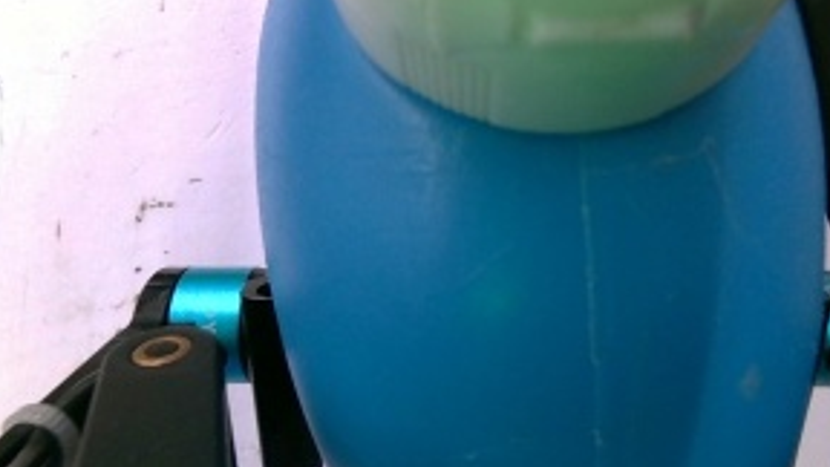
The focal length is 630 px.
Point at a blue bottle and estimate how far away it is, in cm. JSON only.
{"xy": [549, 289], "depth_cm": 6.5}
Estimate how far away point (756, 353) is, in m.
0.069
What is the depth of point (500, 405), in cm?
6.7
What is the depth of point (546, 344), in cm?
6.6
